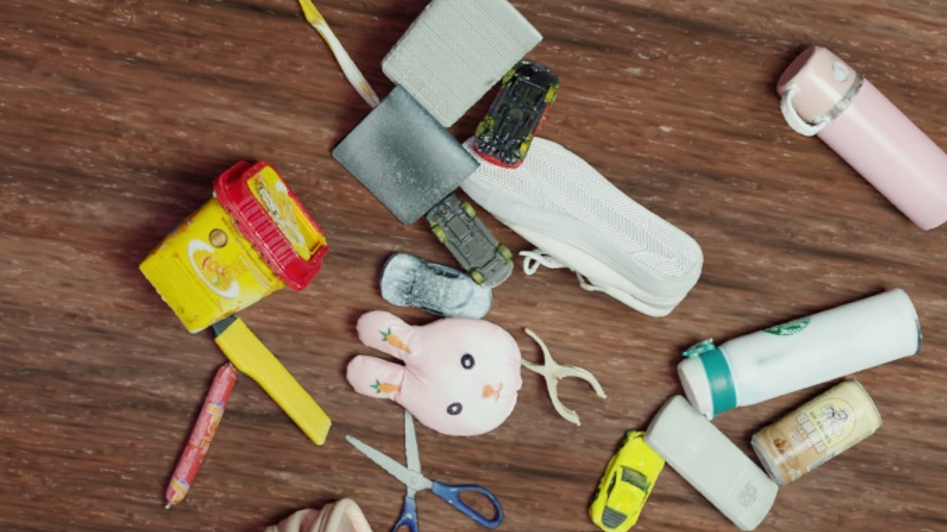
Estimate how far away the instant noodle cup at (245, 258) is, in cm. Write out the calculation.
Opposite edges: (165, 303), (299, 200)
True size parallel to the image plane ≈ 14.5 cm
Size in the image = sqrt((299 - 165)^2 + (303 - 200)^2) = 169 px
Focal length ≈ 1280 px
Depth = focal length * true size / size in the image = 1280 * 14.5 / 169 = 109.8 cm
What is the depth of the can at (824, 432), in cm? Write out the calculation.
Opposite edges: (761, 464), (872, 399)
True size parallel to the image plane ≈ 12.4 cm
Size in the image = sqrt((872 - 761)^2 + (464 - 399)^2) = 129 px
Depth = focal length * true size / size in the image = 1280 * 12.4 / 129 = 123.0 cm
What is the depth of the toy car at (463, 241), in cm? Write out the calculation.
Opposite edges: (438, 202), (504, 281)
True size parallel to the image plane ≈ 9.3 cm
Size in the image = sqrt((504 - 438)^2 + (281 - 202)^2) = 103 px
Depth = focal length * true size / size in the image = 1280 * 9.3 / 103 = 115.6 cm
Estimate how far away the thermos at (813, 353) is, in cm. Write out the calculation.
Opposite edges: (681, 386), (916, 312)
True size parallel to the image plane ≈ 23.4 cm
Size in the image = sqrt((916 - 681)^2 + (386 - 312)^2) = 246 px
Depth = focal length * true size / size in the image = 1280 * 23.4 / 246 = 121.8 cm
